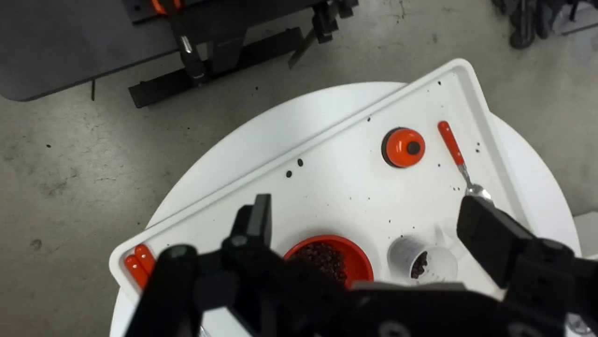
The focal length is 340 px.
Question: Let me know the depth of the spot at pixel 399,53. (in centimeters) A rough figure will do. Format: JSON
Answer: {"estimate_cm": 145}

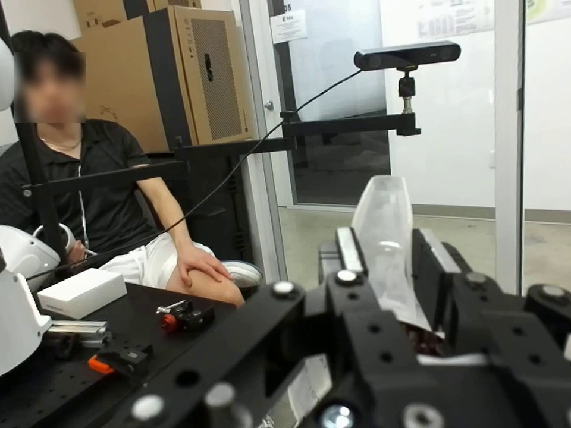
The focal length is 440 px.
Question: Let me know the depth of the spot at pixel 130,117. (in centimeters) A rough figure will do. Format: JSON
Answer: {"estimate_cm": 224}

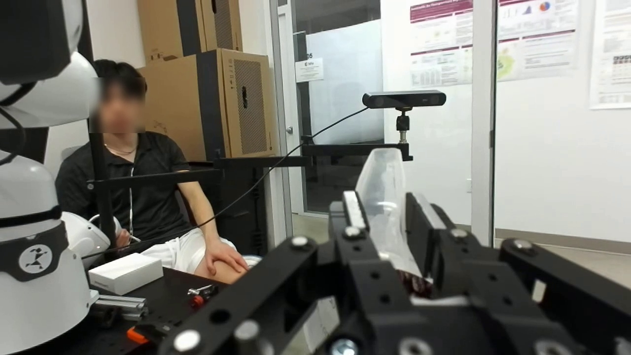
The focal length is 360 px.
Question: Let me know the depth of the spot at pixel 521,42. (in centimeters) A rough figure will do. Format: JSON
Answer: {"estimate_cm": 265}

